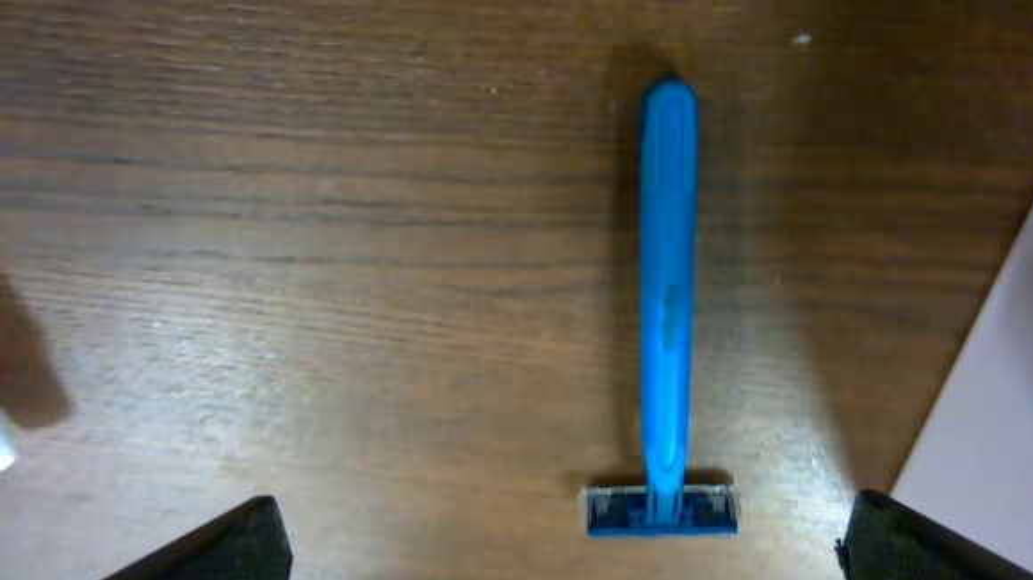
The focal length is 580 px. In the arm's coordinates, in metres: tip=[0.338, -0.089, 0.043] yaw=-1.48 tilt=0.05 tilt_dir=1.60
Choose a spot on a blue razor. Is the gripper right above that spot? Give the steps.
Blue razor: pixel (670, 507)
Where the gripper would land: (578, 364)
Error right in the image: about 0.023 m
Error up in the image: about -0.032 m
Image right, in the arm's axes = (cos(yaw), sin(yaw)) = (cos(-1.48), sin(-1.48)) = (0.091, -0.996)
Image up, in the arm's axes = (-sin(yaw), cos(yaw)) = (0.996, 0.091)
Move = error right * image right + error up * image up = 0.023 * (0.091, -0.996) + (-0.032) * (0.996, 0.091) = (-0.030, -0.026) m
Target = tip + move = (0.338, -0.089) + (-0.030, -0.026) = (0.308, -0.115) m
Length of the move = sqrt((-0.030)^2 + (-0.026)^2) = 0.040 m
Lined up (within 0.02 m)? 0.040 >= 0.02, so no
